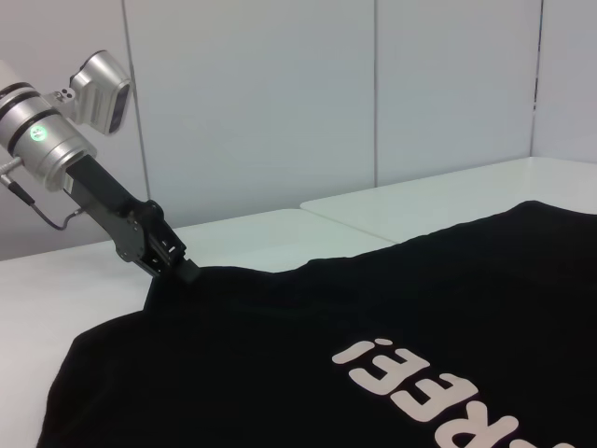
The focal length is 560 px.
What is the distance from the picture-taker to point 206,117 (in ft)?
2.803

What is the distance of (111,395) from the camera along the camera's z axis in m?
0.386

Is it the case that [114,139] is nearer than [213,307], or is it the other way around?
[213,307]

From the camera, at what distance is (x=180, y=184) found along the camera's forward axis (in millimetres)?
863

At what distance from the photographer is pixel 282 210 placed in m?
0.884

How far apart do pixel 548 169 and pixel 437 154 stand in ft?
0.679

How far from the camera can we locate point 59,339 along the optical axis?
0.493 m

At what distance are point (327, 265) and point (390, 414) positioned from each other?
0.900ft

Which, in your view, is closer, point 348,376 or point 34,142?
point 348,376

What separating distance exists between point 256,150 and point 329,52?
0.655ft

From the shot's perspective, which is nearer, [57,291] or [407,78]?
[57,291]

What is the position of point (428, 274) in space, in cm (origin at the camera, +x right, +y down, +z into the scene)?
(12.8, 5.1, 58.3)

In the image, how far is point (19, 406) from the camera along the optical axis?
0.397 metres

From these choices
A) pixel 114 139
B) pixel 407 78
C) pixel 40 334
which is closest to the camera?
pixel 40 334

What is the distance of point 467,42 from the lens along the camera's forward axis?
41.03 inches

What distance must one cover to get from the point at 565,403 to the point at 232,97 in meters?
0.652

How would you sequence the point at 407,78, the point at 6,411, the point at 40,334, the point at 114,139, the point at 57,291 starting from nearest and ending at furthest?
the point at 6,411 < the point at 40,334 < the point at 57,291 < the point at 114,139 < the point at 407,78

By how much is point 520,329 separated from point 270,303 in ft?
0.706

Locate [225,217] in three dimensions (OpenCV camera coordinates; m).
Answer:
(-0.127, -0.013, 0.907)

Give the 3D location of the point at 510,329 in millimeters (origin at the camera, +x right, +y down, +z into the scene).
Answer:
(167, 85, 460)

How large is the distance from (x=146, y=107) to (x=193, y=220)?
184 millimetres

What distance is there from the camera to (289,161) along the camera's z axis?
3.067 ft

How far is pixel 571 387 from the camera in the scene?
0.376m
